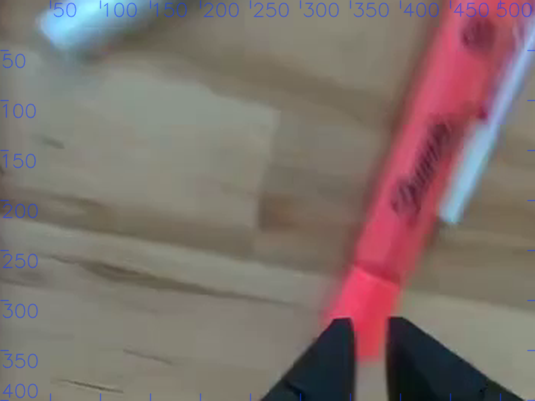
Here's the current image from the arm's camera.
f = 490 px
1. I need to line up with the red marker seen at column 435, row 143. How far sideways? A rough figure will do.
19 mm to the right
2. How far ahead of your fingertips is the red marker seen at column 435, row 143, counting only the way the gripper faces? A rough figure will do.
40 mm
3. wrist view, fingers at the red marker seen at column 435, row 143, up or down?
Up
